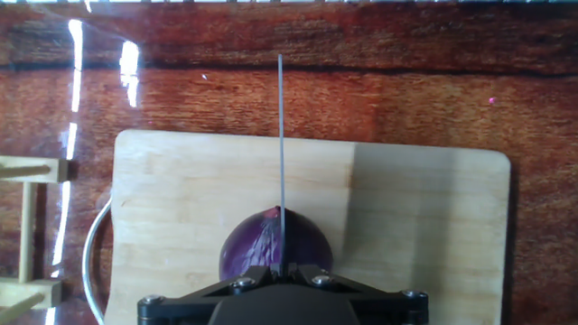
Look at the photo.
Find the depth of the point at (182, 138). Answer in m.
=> 0.354 m
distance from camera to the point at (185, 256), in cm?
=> 35.2 cm
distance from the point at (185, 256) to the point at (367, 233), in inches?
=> 6.2 in
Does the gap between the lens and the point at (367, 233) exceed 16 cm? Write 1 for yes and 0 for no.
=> 1
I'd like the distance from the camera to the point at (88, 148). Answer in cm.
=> 37.6 cm
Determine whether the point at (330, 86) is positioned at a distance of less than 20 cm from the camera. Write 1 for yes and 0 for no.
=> 0
